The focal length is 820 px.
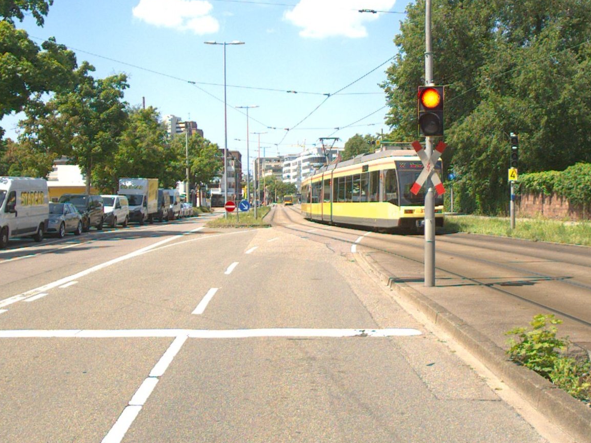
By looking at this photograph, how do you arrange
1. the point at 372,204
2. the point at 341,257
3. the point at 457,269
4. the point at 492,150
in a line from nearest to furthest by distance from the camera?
the point at 457,269
the point at 341,257
the point at 372,204
the point at 492,150

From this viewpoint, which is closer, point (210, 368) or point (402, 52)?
point (210, 368)

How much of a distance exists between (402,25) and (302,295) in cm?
4910

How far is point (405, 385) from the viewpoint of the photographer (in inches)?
265

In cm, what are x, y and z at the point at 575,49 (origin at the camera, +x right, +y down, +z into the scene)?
(1872, -1095, 5450)

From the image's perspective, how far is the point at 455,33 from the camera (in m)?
55.6

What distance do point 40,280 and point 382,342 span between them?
30.0 feet

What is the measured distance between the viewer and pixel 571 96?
48695 mm

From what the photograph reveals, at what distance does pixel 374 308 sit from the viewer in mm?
11292

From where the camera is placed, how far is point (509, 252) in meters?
20.9

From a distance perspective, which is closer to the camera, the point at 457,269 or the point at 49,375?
the point at 49,375

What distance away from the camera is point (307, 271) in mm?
16803

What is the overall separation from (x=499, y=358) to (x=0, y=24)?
35.7 metres

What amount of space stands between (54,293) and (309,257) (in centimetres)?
855

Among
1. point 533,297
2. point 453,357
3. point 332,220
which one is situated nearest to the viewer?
point 453,357

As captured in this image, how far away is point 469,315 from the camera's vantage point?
962cm

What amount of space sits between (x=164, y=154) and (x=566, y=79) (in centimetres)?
3705

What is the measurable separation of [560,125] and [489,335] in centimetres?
4472

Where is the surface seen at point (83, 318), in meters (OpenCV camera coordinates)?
(-2.70, 1.18, 10.55)

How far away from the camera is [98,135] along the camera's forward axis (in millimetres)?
53574

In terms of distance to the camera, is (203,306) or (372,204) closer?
(203,306)

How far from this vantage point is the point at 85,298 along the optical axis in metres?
12.8

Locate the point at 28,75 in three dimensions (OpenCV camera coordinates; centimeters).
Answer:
(-998, -520, 3078)
